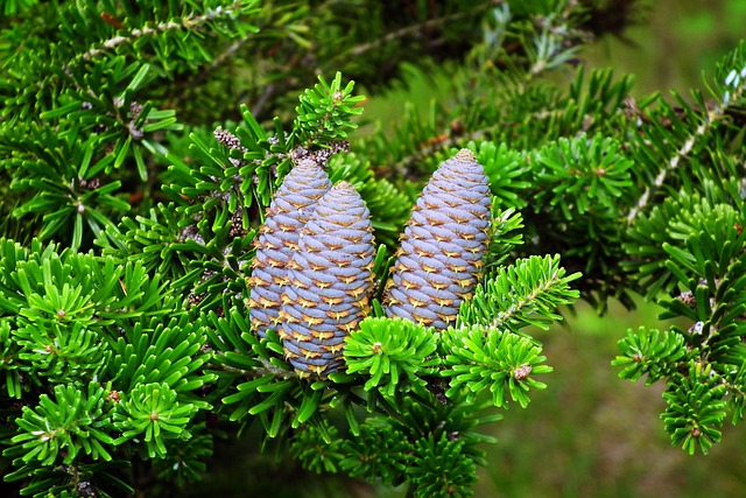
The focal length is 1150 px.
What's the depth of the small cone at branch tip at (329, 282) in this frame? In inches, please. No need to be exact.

About 13 inches

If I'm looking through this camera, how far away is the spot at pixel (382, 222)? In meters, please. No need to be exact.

About 0.42 meters

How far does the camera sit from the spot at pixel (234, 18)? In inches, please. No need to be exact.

About 16 inches

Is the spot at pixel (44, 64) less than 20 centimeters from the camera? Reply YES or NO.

NO

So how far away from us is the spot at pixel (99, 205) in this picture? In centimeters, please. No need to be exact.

About 41 centimeters

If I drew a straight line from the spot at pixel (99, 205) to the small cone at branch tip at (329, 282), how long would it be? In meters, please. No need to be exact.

About 0.12 meters

